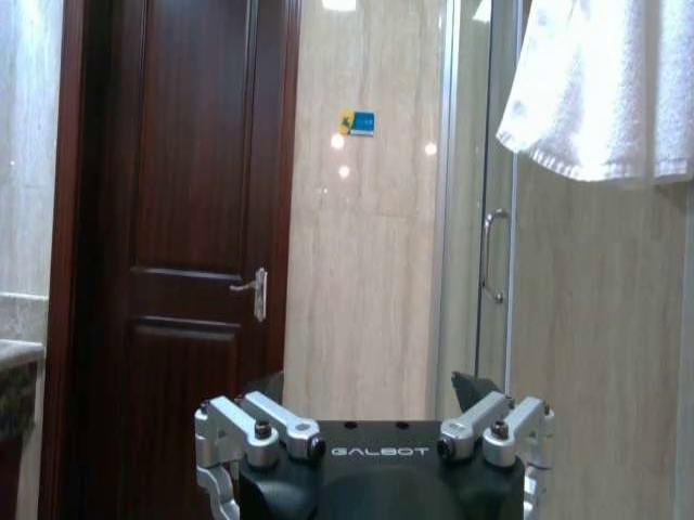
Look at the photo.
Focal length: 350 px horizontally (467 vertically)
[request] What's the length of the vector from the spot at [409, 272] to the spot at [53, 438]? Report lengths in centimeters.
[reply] 133.2 centimeters.
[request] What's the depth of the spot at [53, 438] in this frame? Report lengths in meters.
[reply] 1.248 meters.
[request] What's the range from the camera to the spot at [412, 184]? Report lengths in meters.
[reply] 1.293 meters.
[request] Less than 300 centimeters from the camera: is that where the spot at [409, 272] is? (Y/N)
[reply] Y.
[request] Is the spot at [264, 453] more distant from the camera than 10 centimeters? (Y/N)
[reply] Y.
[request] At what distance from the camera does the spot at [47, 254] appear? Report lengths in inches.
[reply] 50.0 inches.
